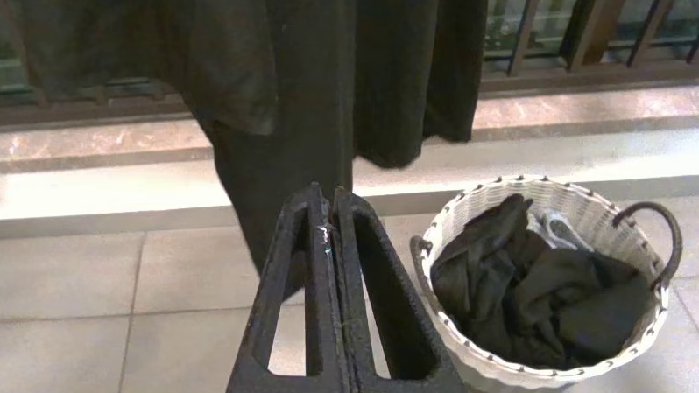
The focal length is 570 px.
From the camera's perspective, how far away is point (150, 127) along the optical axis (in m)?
1.213

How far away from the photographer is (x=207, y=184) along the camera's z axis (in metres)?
1.299

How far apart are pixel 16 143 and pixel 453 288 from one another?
0.962 m

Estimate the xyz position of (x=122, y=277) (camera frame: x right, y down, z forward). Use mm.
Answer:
(-536, 189, 1275)

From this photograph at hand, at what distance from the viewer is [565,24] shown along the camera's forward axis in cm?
127.1

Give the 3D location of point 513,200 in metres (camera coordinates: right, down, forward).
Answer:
(0.292, 0.008, 1.070)

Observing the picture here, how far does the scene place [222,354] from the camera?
115.8cm

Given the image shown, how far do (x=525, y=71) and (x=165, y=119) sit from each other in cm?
78.8

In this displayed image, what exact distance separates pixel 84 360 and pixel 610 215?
1.053 meters

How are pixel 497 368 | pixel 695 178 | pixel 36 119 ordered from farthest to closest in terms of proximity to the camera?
pixel 695 178 > pixel 36 119 > pixel 497 368

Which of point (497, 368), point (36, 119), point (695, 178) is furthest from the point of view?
point (695, 178)

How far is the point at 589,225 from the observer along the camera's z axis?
1.048 meters

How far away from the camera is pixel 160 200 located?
1318 mm

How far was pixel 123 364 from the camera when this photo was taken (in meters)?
1.131

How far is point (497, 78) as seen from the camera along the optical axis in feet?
4.177

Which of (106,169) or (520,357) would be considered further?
(106,169)

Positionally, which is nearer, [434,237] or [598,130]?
[434,237]

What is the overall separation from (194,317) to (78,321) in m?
0.263

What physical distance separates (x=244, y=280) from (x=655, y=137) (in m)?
0.984

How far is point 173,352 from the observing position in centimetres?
115.5

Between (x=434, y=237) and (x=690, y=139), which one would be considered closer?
(x=434, y=237)

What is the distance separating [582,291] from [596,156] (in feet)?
1.892

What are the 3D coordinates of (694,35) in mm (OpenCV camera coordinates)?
(731, -342, 1336)
